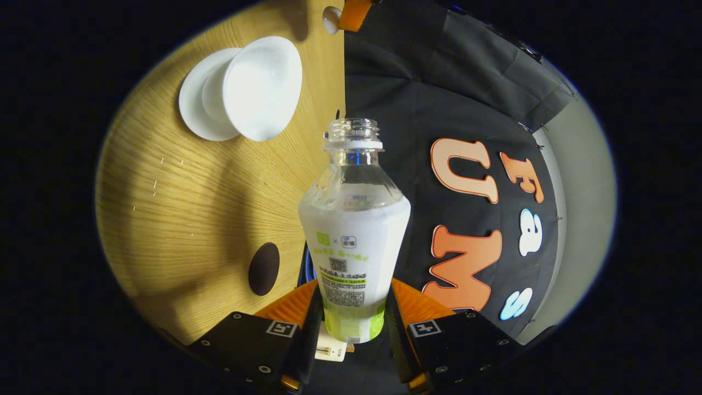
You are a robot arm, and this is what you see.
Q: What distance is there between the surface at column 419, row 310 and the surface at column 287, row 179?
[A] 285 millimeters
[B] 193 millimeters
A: A
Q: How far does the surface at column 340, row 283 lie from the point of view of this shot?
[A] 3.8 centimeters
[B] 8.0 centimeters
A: B
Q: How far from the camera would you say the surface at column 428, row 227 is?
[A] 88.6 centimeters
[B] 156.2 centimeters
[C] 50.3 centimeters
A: C
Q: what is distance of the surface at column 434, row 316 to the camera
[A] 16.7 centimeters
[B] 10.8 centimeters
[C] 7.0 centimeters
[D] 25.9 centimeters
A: C
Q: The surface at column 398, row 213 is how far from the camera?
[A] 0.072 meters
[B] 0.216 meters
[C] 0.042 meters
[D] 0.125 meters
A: A
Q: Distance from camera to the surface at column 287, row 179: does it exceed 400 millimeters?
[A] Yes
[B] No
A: B
